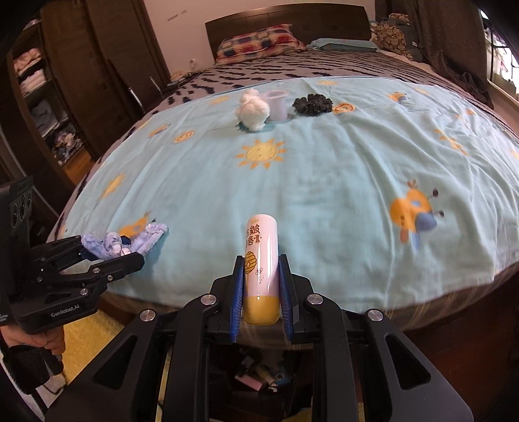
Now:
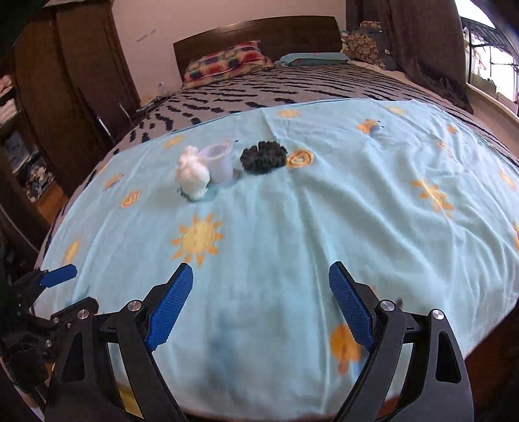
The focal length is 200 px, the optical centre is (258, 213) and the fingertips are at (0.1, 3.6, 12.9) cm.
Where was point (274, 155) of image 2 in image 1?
[322, 103]
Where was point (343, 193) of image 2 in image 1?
[383, 127]
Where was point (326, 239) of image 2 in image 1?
[374, 151]
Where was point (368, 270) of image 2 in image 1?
[408, 170]
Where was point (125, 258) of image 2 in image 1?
[181, 176]
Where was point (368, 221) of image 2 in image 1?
[403, 145]
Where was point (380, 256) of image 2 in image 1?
[416, 163]
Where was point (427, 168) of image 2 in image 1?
[446, 127]
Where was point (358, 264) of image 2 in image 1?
[400, 167]
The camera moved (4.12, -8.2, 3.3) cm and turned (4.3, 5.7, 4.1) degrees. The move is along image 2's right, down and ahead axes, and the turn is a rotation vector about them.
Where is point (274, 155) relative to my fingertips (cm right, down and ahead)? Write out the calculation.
In image 1: (322, 103)
Lens distortion: too large to triangulate
Depth by eye ~ 26.0 cm
Right of the camera ~ 2.1 cm
Down from the camera ~ -7.7 cm
Offset = (right, down, depth) - fingertips = (2.1, -7.7, 26.0) - (0.1, 3.6, 12.9) = (2.0, -11.3, 13.1) cm
Between the fingers? no
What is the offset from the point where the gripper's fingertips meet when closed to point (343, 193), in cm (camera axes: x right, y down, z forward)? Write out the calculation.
In image 1: (383, 127)
Lens distortion: too large to triangulate
Depth by eye ~ 19.0 cm
Right of the camera ~ 8.7 cm
Down from the camera ~ -2.0 cm
Offset = (right, down, depth) - fingertips = (8.7, -2.0, 19.0) - (0.1, 3.6, 12.9) = (8.6, -5.6, 6.1) cm
Between the fingers? no
